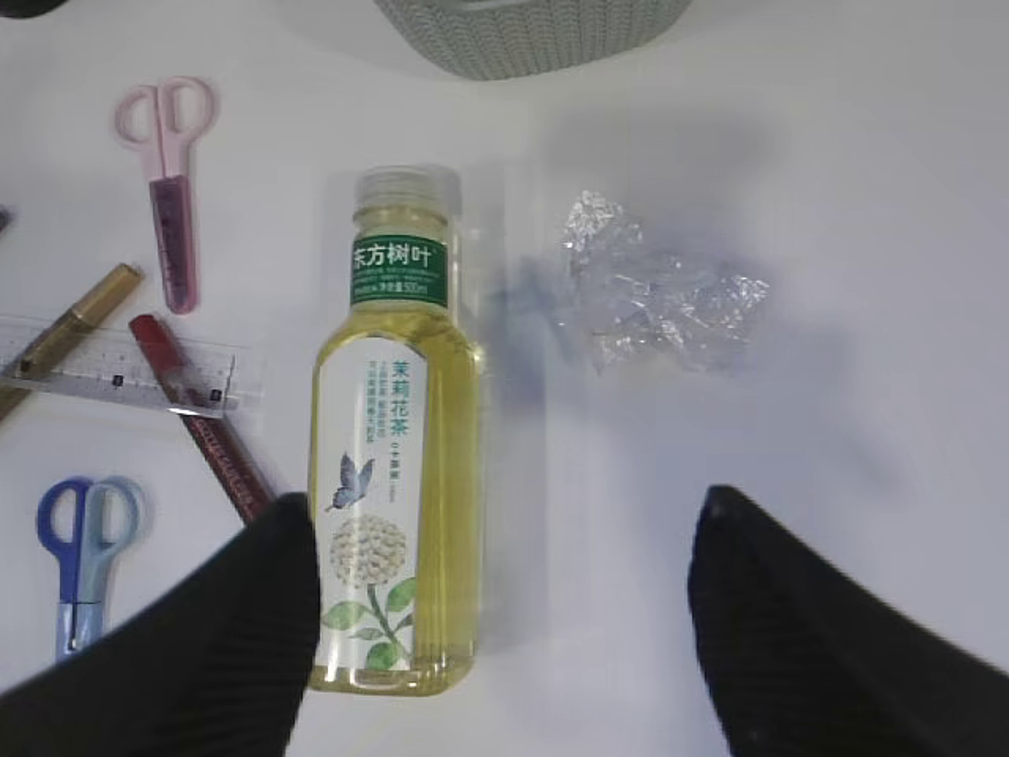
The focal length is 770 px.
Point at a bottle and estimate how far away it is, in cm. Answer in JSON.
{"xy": [394, 488], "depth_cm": 28.2}
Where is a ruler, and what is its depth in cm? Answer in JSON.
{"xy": [106, 369], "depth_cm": 37.6}
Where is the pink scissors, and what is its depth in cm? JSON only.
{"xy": [166, 145], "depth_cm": 39.6}
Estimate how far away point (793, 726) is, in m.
0.085
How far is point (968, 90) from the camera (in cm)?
33.3
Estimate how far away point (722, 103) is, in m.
0.351
